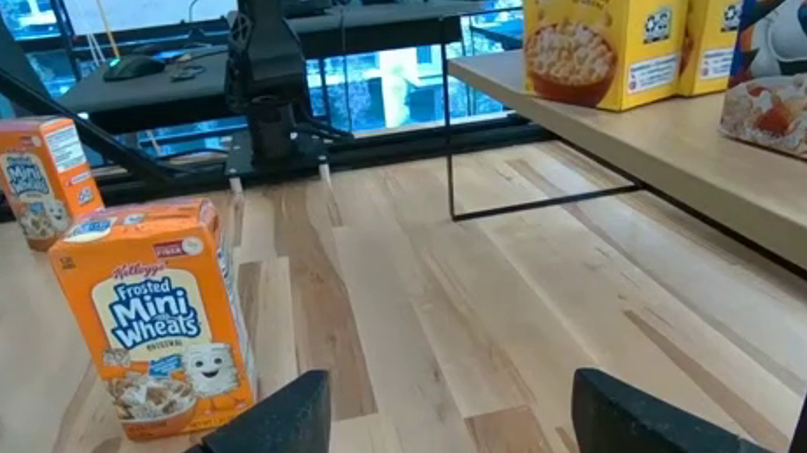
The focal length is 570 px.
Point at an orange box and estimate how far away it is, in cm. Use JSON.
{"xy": [30, 144], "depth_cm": 50.5}
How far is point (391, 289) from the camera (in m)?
0.45
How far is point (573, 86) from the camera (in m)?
0.30
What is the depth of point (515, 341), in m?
0.37
